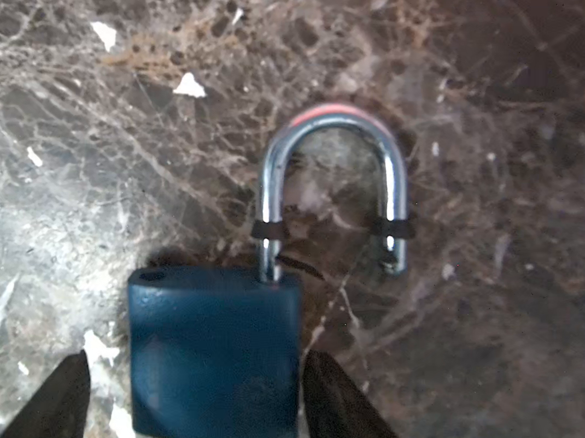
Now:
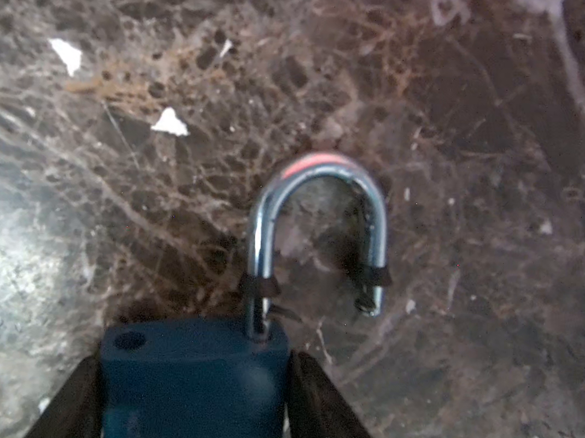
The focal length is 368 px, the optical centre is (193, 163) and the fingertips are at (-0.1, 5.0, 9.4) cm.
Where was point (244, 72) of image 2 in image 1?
[255, 36]
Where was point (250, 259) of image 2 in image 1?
[260, 206]
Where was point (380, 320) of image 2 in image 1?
[412, 284]
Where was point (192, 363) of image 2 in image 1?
[201, 291]
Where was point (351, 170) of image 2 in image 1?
[360, 119]
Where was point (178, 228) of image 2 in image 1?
[199, 182]
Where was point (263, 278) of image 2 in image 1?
[273, 223]
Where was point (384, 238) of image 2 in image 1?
[404, 190]
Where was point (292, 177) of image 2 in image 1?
[297, 127]
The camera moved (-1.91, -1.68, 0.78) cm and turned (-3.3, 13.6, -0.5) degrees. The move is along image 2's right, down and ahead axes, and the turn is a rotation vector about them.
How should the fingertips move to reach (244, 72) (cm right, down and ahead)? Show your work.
Match in image 1: (255, 36)
Lens distortion: small
Without the rotation = (255, 36) rotated by (3.3, -13.6, 0.5) degrees = (169, 14)
Shift in x = 169 - 244 = -75 px
Pixels from centre = 169 - 193 = -24 px
Depth = (focal length * move right - pixels from centre * move ahead) / shift = (368 * (-1.91) - (-24) * 0.78) / (-75) = (-702.88 - (-18.72)) / (-75) = -684.16 / (-75) = 9.1 cm
Right of the camera ≈ 1.3 cm
Down from the camera ≈ -2.1 cm
From the fingertips = (right, down, depth) - fingertips = (1.3, -2.1, 9.1) - (-0.1, 5.0, 9.4) = (1.4, -7.1, -0.3) cm
Is that point where the fingertips would close? no
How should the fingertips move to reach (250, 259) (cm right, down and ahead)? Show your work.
Match in image 1: (260, 206)
Lens distortion: small
Without the rotation = (260, 206) rotated by (3.3, -13.6, 0.5) degrees = (171, 184)
Shift in x = 171 - 250 = -79 px
Pixels from centre = 171 - 193 = -22 px
Depth = (focal length * move right - pixels from centre * move ahead) / shift = (368 * (-1.91) - (-22) * 0.78) / (-79) = (-702.88 - (-17.16)) / (-79) = -685.72 / (-79) = 8.7 cm
Right of the camera ≈ 1.3 cm
Down from the camera ≈ 2.1 cm
From the fingertips = (right, down, depth) - fingertips = (1.3, 2.1, 8.7) - (-0.1, 5.0, 9.4) = (1.4, -2.9, -0.7) cm
Is that point where the fingertips would close? no
